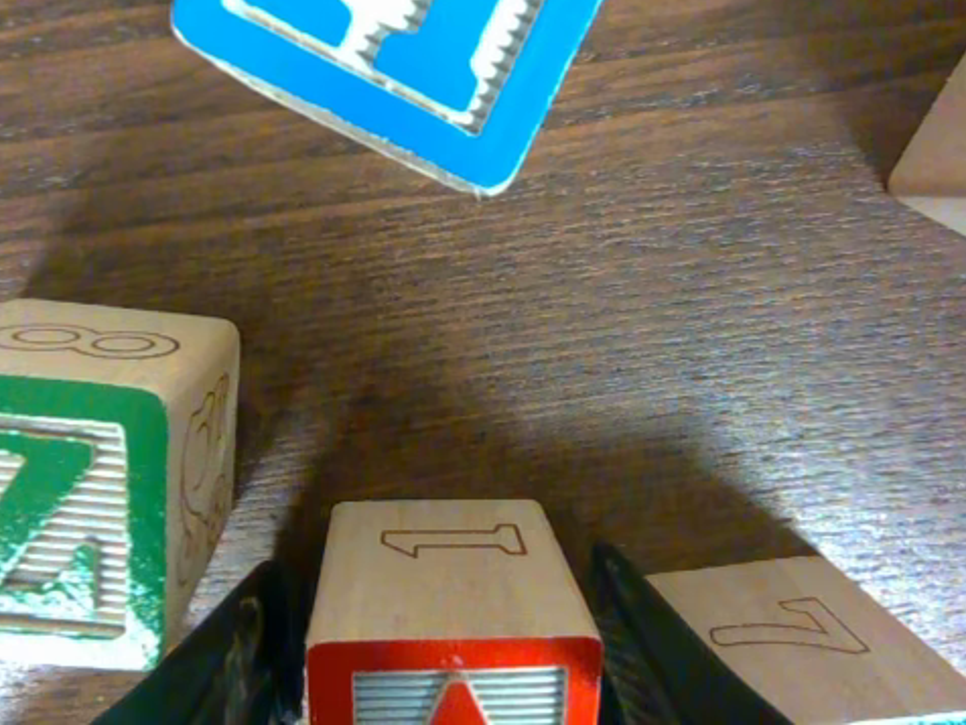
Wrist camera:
Q: If the camera turned away from the block near (37, 417) by mistake, from which edge of the view would the block near (37, 417) leave, left or right?
A: left
Q: In a left-right mirrored copy of this photo, which side shows the block near (37, 417), left or right?
A: right
